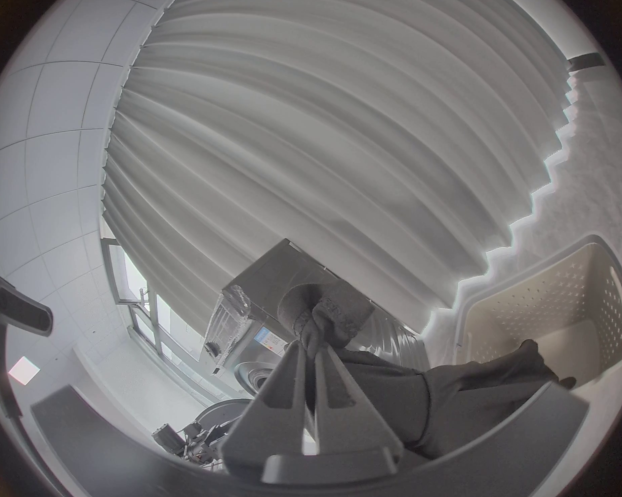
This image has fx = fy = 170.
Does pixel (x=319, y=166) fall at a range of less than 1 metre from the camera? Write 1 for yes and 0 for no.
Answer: 1
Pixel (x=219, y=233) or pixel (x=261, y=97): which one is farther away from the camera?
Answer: pixel (x=219, y=233)
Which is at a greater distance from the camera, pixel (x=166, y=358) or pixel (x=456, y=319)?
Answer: pixel (x=166, y=358)
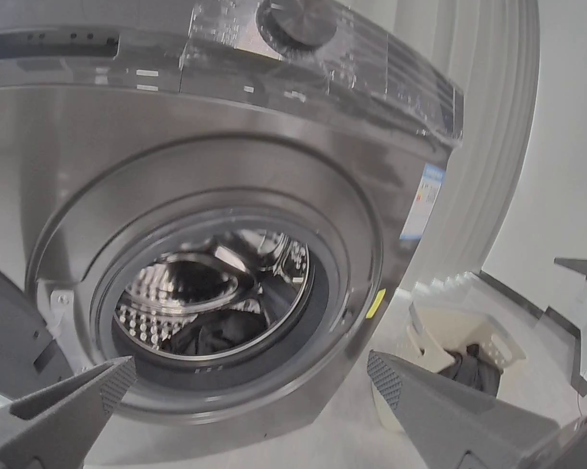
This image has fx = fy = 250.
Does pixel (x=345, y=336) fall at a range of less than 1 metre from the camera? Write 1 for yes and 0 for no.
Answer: 1
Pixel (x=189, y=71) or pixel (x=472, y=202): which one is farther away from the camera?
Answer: pixel (x=472, y=202)
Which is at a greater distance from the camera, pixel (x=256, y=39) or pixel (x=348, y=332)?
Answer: pixel (x=348, y=332)
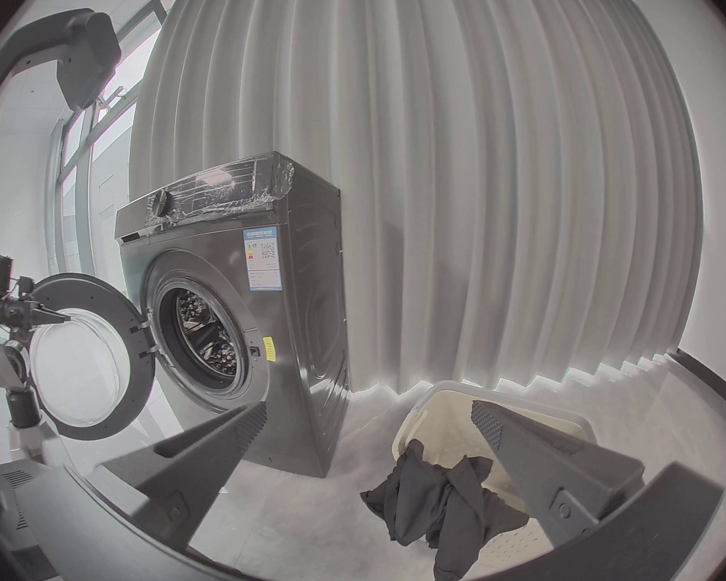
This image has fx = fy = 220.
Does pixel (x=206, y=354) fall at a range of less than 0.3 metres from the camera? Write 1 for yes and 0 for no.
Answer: 0
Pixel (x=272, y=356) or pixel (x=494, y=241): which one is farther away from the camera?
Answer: pixel (x=494, y=241)
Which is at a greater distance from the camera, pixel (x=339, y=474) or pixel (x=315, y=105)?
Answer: pixel (x=315, y=105)
